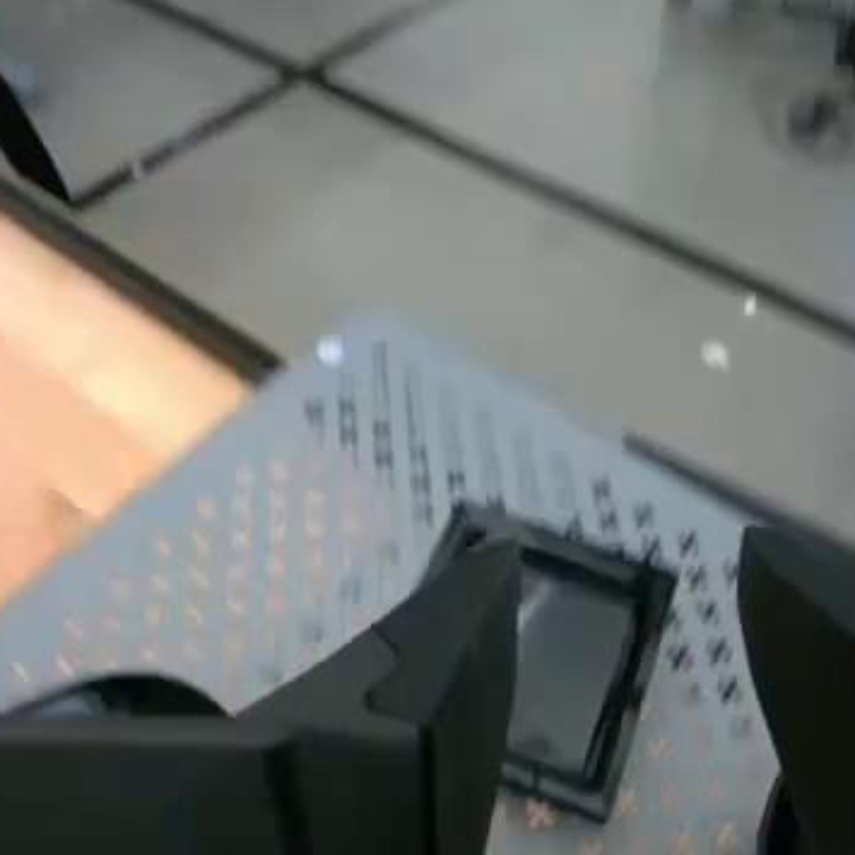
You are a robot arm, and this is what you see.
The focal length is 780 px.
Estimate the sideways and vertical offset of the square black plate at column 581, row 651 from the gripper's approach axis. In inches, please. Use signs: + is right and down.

(-0.1, 2.5)

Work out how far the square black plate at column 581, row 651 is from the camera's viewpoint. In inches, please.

7.6

